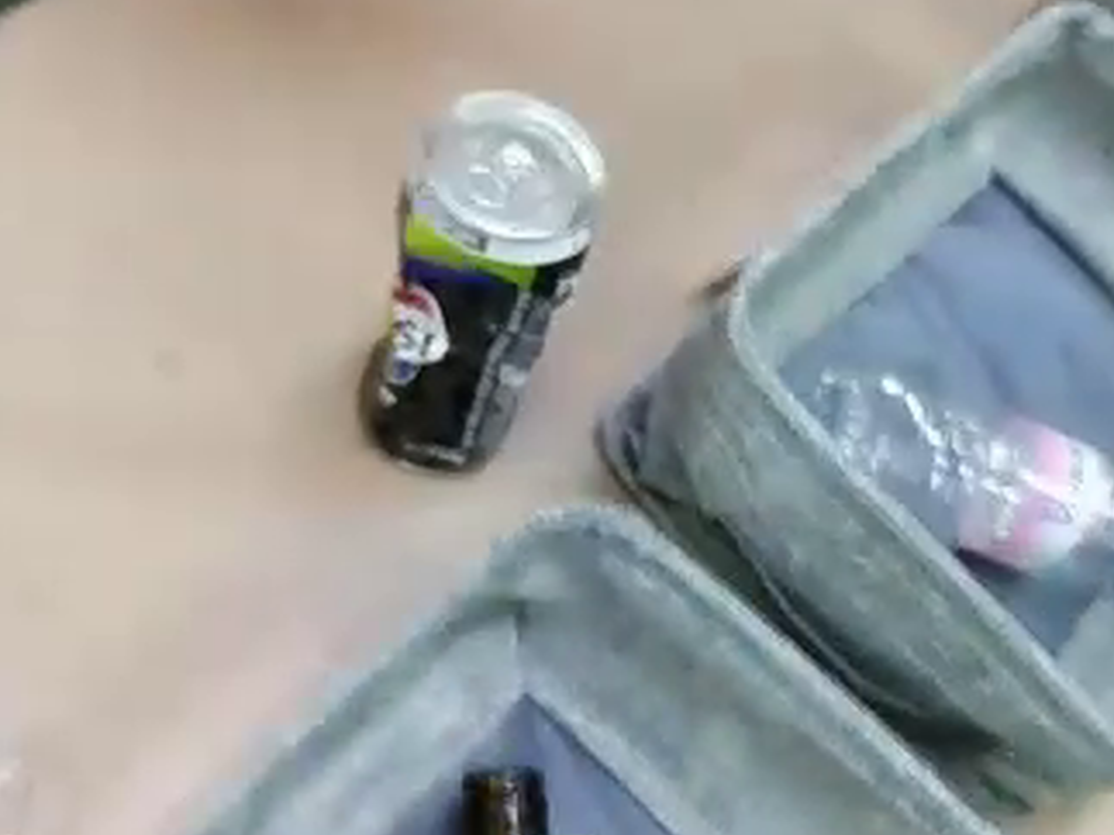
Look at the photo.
distance from the labelled plastic bottle near (x=1008, y=488) to the dark can near (x=505, y=191) is roughly twenty-two centimetres
In reality, the dark can near (x=505, y=191) is five centimetres wide.
Comparing how far the labelled plastic bottle near (x=1008, y=488) and the dark can near (x=505, y=191) are from the camera, the nearer is the dark can.
